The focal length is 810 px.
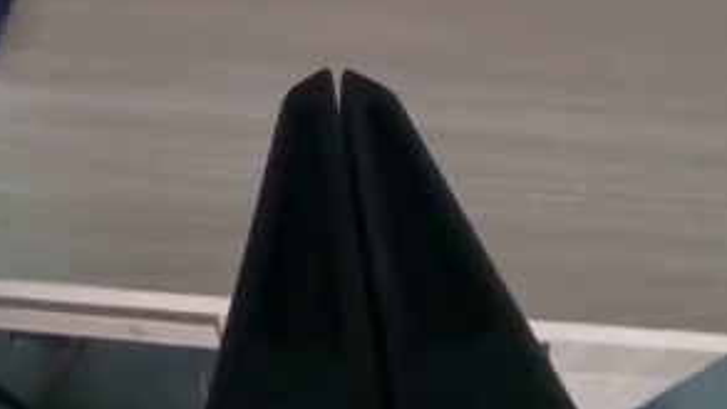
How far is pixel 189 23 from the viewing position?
0.529 metres

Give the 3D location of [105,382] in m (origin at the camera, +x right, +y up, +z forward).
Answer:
(-0.350, -0.241, 1.082)

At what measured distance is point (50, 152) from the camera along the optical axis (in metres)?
0.477

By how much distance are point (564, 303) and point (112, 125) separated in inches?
11.34

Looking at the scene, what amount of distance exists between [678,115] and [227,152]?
0.290m

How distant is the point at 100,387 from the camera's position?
1079 millimetres

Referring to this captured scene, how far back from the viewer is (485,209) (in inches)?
19.60

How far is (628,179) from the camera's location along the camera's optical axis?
1.702ft

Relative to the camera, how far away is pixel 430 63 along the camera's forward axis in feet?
1.756

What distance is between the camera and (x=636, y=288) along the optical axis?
0.493m

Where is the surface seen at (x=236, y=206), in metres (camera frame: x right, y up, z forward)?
(-0.076, -0.001, 0.476)

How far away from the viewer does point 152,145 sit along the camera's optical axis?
487 millimetres

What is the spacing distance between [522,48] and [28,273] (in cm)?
34.3

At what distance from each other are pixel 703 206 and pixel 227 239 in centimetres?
28.9

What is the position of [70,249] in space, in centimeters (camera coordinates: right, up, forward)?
(-16.8, -2.6, 45.2)

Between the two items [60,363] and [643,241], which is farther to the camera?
[60,363]

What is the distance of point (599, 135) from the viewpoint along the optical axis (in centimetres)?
52.9

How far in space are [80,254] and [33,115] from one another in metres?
0.102

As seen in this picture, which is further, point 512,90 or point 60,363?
point 60,363

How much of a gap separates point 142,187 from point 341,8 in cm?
18.4
